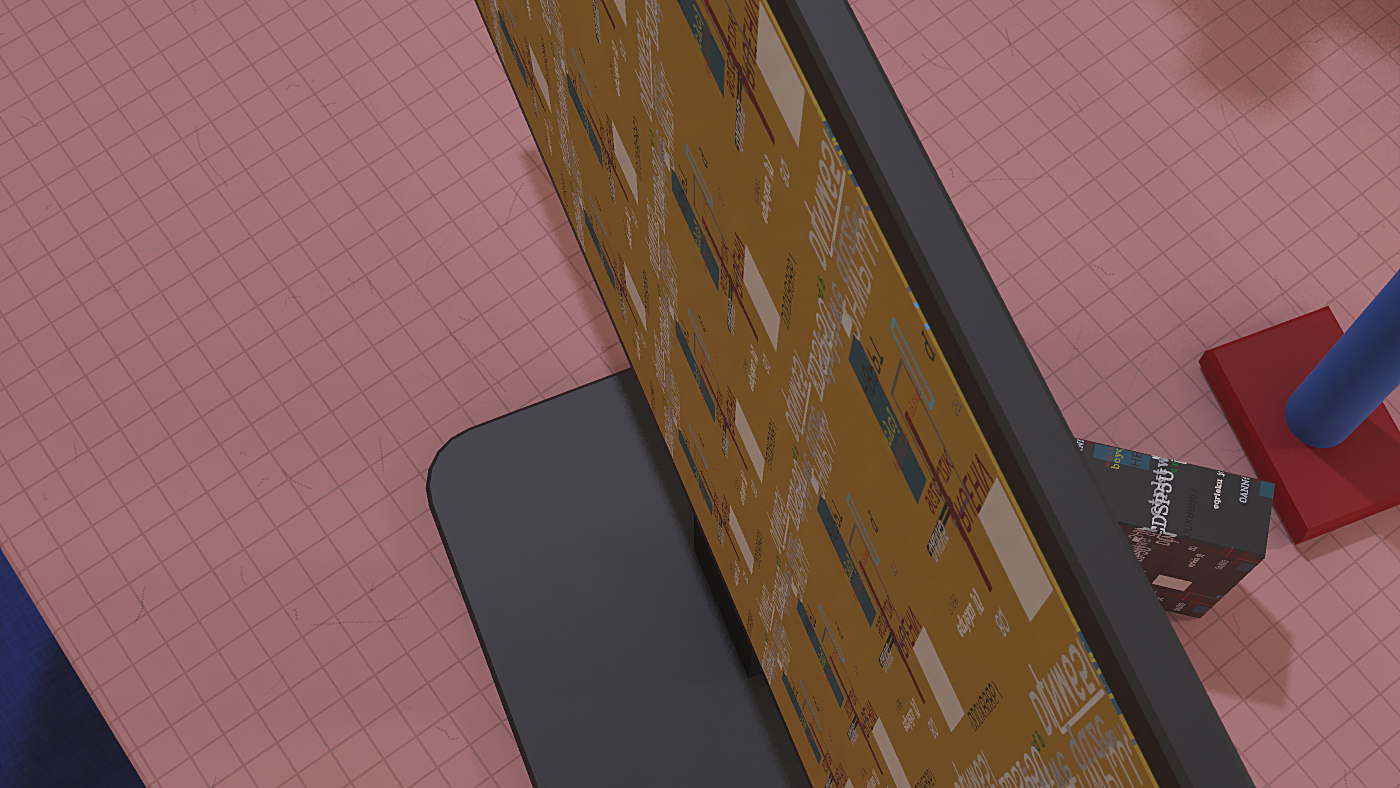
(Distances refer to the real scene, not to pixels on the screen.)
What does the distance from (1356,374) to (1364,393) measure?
0.012m

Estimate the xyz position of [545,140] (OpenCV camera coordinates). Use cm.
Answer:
(-5.1, -8.3, 57.6)

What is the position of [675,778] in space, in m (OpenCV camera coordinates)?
(-0.009, 0.144, 0.657)

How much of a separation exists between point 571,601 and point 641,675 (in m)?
0.040

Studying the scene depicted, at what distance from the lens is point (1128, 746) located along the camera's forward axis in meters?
0.215

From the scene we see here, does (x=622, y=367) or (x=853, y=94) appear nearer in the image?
(x=853, y=94)

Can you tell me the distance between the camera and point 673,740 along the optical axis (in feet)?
2.172

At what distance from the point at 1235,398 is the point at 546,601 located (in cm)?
28.7

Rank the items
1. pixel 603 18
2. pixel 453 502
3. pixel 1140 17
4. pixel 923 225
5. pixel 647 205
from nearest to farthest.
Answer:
1. pixel 923 225
2. pixel 603 18
3. pixel 647 205
4. pixel 453 502
5. pixel 1140 17

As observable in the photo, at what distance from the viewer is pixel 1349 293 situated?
0.742m

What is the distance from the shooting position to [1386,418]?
70.3cm

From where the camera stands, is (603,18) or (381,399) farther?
(381,399)

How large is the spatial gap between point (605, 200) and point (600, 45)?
9.1 cm

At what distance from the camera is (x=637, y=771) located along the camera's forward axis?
658 millimetres

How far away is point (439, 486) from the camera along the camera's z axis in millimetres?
699

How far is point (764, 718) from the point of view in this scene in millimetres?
665

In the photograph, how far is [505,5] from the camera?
0.547 m

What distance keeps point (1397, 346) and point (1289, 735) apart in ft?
0.531

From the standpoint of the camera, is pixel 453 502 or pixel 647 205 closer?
pixel 647 205

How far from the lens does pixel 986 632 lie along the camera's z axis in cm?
26.1

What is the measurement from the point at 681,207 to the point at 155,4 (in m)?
0.500

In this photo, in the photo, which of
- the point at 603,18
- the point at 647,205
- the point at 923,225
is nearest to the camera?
the point at 923,225

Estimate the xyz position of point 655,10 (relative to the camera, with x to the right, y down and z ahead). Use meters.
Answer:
(-0.008, -0.071, 0.328)
